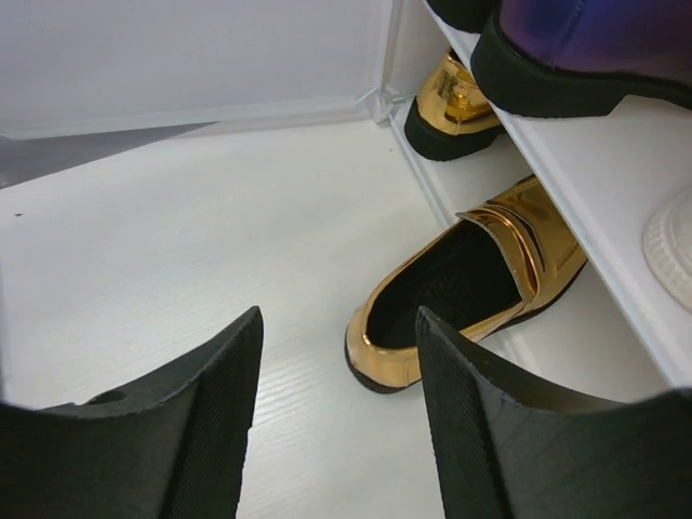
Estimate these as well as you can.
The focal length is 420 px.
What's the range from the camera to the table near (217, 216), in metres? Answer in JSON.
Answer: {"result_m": 0.405}
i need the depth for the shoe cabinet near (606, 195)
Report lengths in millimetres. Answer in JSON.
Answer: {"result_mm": 244}
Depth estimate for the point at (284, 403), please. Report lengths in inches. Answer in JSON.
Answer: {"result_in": 13.2}
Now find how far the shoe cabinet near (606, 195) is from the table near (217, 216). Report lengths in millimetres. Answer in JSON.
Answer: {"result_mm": 318}
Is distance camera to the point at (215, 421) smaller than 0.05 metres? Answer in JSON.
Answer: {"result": false}
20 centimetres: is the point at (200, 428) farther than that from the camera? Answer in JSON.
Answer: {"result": false}
